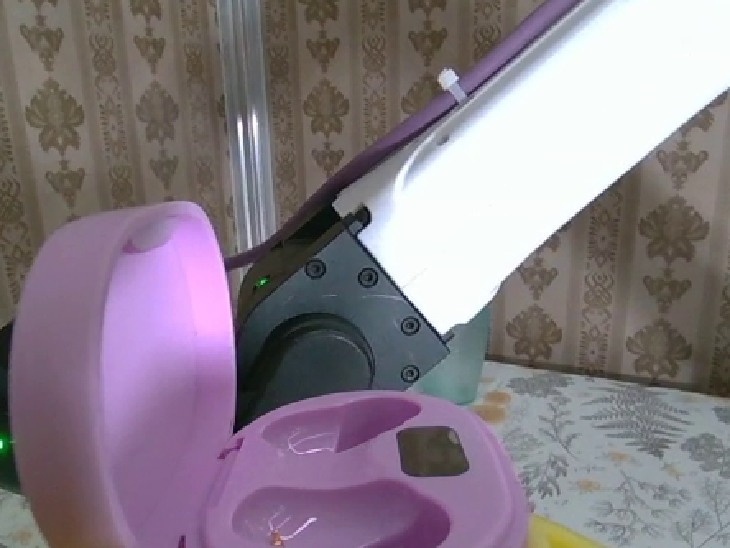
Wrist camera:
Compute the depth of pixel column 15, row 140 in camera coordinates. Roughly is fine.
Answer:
24 inches
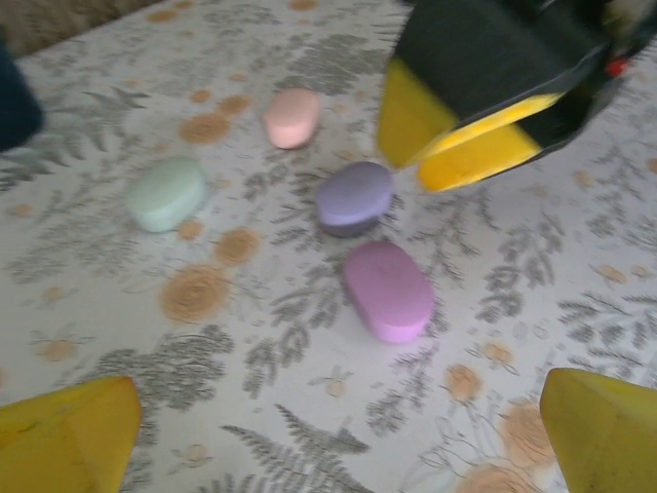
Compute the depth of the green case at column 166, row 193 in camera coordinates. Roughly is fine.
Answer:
10 inches
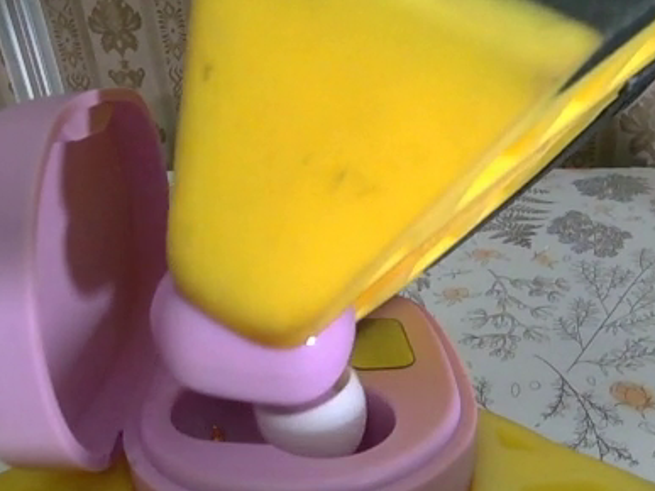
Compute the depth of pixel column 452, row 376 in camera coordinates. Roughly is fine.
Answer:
3 inches
